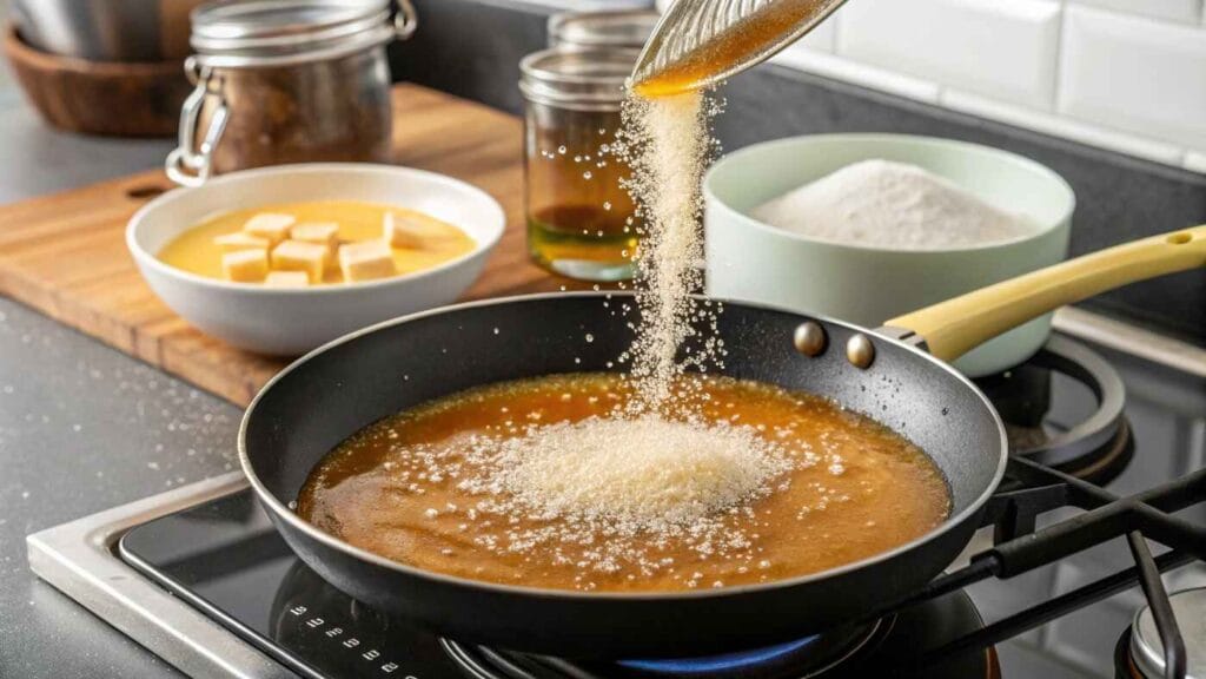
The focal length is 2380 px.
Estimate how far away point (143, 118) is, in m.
1.446
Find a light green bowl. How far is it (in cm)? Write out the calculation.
Pixel: (881, 269)
Opposite edges: (707, 225), (1065, 246)
Span in the image = √((1065 − 707)² + (246 − 225)²) = 359 px
Actual span ≈ 15.8 cm
Distance = focal length × actual span / span in the image = 2380 × 15.8 / 359 = 104.7 cm
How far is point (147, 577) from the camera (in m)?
0.904
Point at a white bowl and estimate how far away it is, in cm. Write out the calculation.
Pixel: (329, 301)
Opposite edges: (140, 269), (502, 232)
Span in the image = √((502 − 140)² + (269 − 232)²) = 364 px
Actual span ≈ 16.9 cm
Distance = focal length × actual span / span in the image = 2380 × 16.9 / 364 = 110.5 cm
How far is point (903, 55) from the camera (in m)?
1.219
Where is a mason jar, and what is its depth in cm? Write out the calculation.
Pixel: (578, 162)
Opposite edges: (568, 48), (585, 278)
Span in the image = √((585 − 568)² + (278 − 48)²) = 231 px
Actual span ≈ 11.4 cm
Distance = focal length × actual span / span in the image = 2380 × 11.4 / 231 = 117.5 cm
